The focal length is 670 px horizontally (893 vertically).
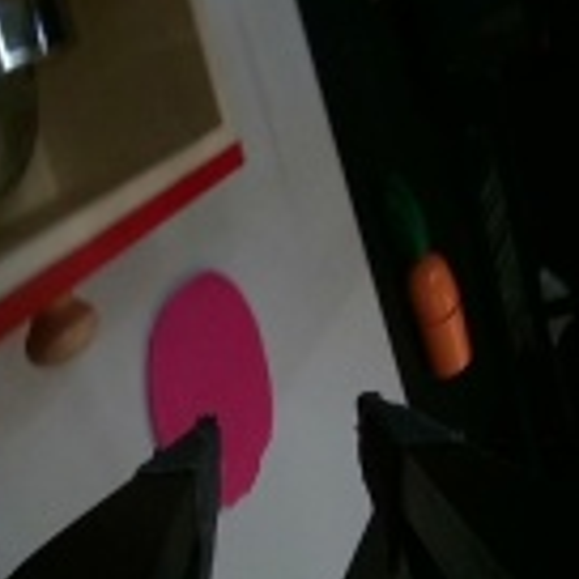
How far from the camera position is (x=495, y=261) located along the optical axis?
1.804ft

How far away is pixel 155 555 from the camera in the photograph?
87 mm

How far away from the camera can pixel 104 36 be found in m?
0.19

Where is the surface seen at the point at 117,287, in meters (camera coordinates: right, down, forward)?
(-0.062, 0.000, 0.241)

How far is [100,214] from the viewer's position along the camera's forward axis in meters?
0.15

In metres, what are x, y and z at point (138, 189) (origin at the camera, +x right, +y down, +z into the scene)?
(-0.037, -0.018, 0.163)

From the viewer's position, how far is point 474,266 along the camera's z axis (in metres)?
0.54

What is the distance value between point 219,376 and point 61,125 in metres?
0.10

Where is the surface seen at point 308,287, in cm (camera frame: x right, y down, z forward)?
(1.0, -0.1, 33.8)

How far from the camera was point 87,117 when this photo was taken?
7.97 inches

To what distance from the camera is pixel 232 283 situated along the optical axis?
29.1cm

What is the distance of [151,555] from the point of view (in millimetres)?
88

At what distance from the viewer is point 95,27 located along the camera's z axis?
194 mm
